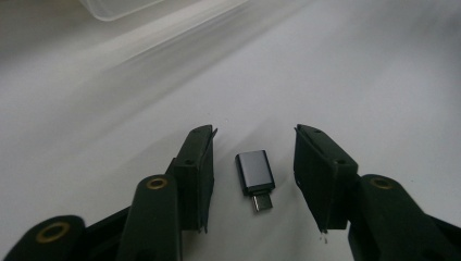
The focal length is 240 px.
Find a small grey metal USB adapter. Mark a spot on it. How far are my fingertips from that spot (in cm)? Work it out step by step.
Where the fingertips would meet: pixel (250, 146), depth ≈ 11.4 cm
Small grey metal USB adapter: pixel (253, 168), depth ≈ 10.8 cm
Ahead = object depth - fingertip depth = 10.8 - 11.4 = -0.6 cm
Right of the fingertips ≈ 0.1 cm
Down from the fingertips ≈ 1.0 cm
Distance = sqrt(ahead^2 + right^2 + down^2) = sqrt((-0.6)^2 + 0.1^2 + 1.0^2) = 1.2 cm
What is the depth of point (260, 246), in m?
0.098
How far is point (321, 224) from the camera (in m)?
0.077
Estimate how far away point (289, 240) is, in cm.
10.1
